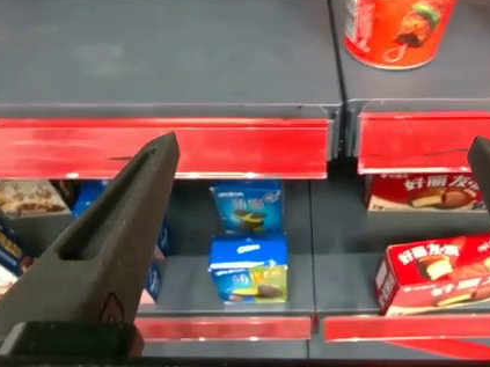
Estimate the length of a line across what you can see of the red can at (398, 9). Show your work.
Physical size: about 6.5 cm
Opposite edges: (346, 9), (452, 9)
Apparent size = 452 - 346 = 106 px
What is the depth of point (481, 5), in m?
0.306
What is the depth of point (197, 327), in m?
0.552
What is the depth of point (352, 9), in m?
0.243
